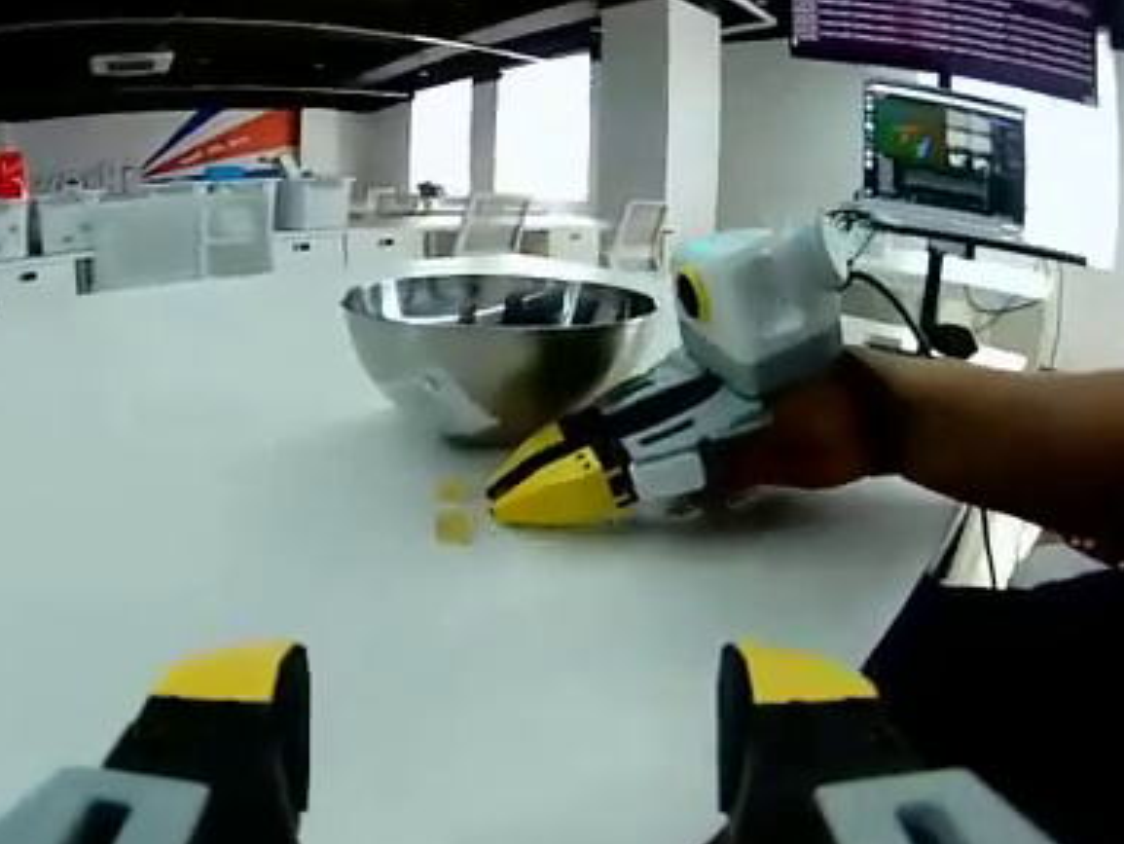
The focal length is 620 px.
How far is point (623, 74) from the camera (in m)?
4.452
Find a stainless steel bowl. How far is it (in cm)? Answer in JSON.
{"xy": [480, 357], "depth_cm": 31.1}
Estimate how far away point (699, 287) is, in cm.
27.3
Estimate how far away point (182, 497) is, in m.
0.295
